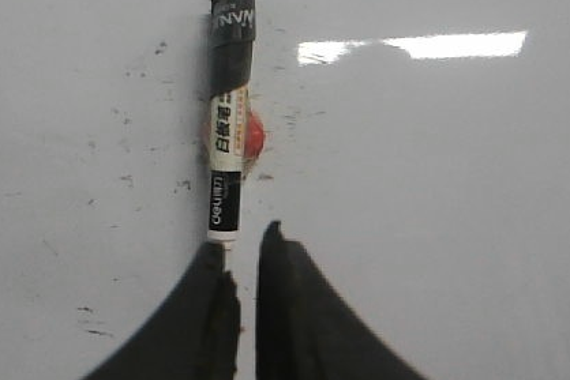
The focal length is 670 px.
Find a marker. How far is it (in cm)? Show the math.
Location: (232, 12)
Endpoints: (211, 119), (246, 121)
Apparent span = √((246 - 211)² + (121 - 119)²) = 35 px
Physical span ≈ 1.6 cm
Depth = focal length × physical span / apparent span = 670 × 1.6 / 35 = 30.6 cm
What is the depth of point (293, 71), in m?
0.325
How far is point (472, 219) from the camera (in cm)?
33.2
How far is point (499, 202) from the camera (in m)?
0.332
